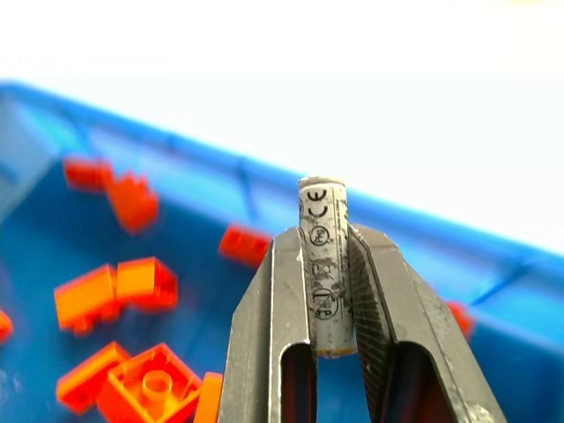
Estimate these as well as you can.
Which has more distance from the camera: pixel (493, 300) or pixel (203, 339)?
=> Pixel (203, 339)
Depth estimate for pixel (92, 404), please. (Unit: centimetres)
=> 17.1cm
From the camera, how far is pixel (122, 319)? (Unit: centimetres)
=> 19.1cm
What is the depth value of pixel (148, 307)? (Unit: centimetres)
=> 18.9cm
Give me the range from the camera to pixel (330, 253). (Unit: centimetres)
=> 9.1cm
How far does the camera sit from pixel (529, 358)? (Unit: centimetres)
=> 16.1cm
